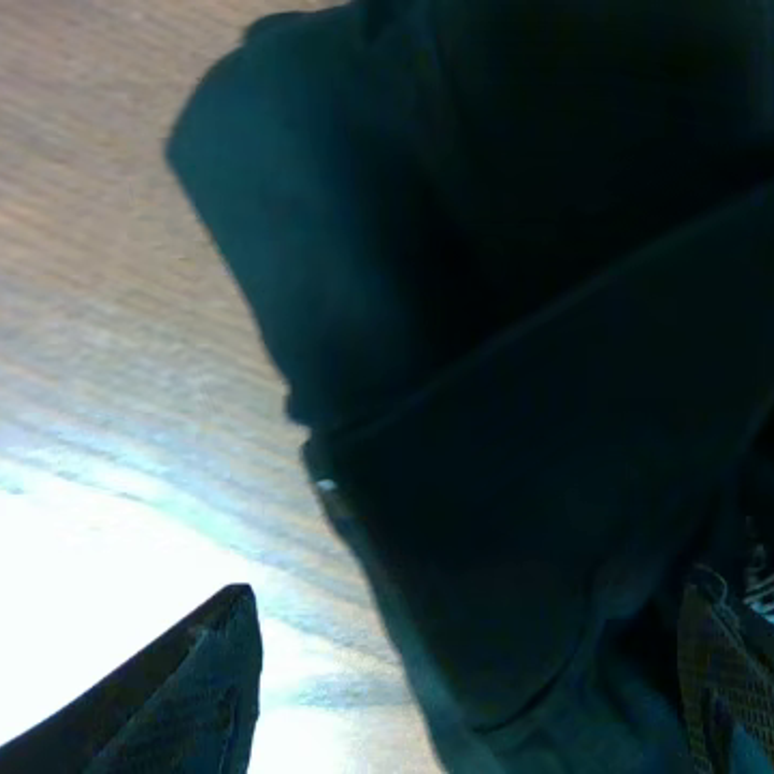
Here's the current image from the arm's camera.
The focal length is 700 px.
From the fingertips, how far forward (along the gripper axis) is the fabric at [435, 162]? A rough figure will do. 104 millimetres
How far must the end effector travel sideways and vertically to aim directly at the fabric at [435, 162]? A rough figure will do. Left by 8 millimetres / up by 50 millimetres
